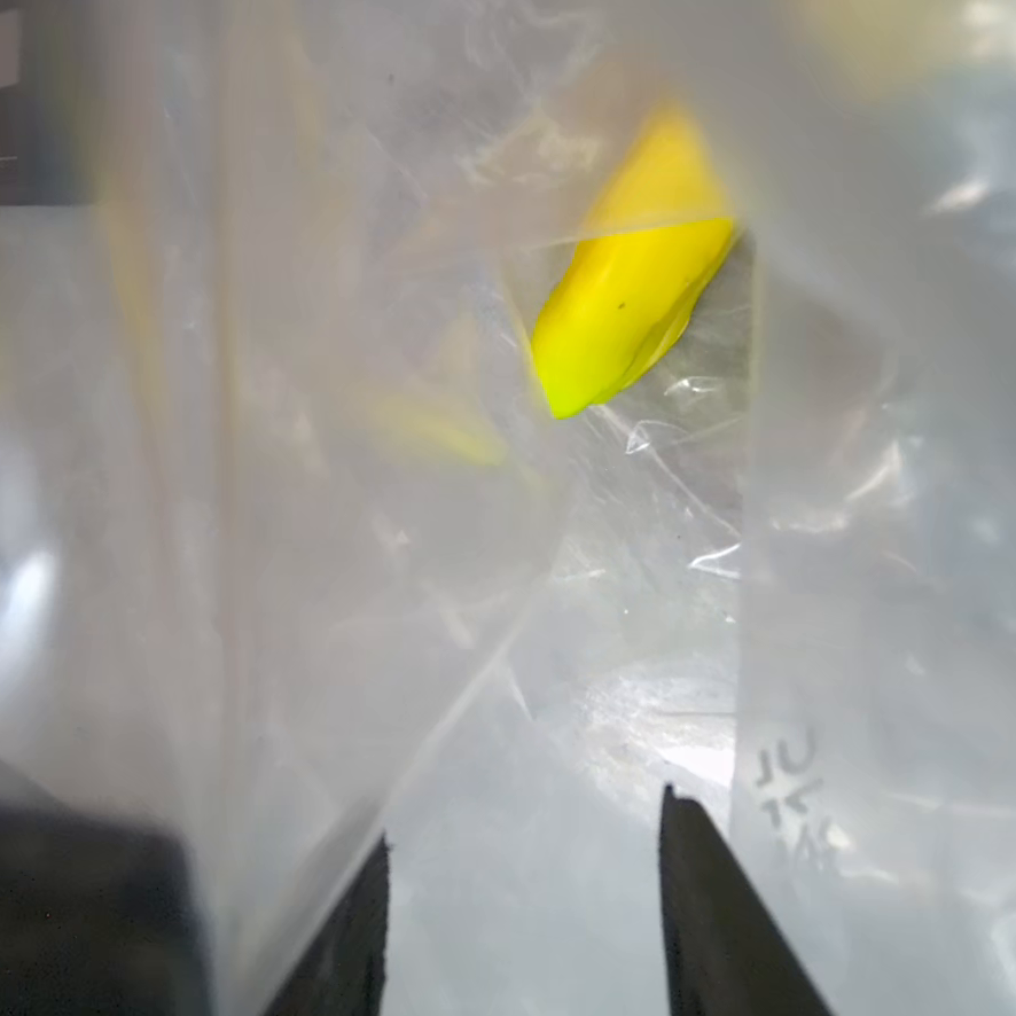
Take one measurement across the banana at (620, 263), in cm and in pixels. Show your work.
Physical span ≈ 3.7 cm
Edges: (580, 240), (693, 305)
Span in pixels = sqrt((693 - 580)^2 + (305 - 240)^2) = 130 px
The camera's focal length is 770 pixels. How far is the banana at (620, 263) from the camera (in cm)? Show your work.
Distance from the camera = focal length * physical span / span in pixels = 770 * 3.7 / 130 = 21.9 cm
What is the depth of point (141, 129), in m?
0.411
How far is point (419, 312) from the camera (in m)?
0.316
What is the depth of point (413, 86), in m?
0.318
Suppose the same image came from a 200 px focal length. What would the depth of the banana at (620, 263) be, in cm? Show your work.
Distance from the camera = focal length * physical span / span in pixels = 200 * 3.7 / 130 = 5.7 cm
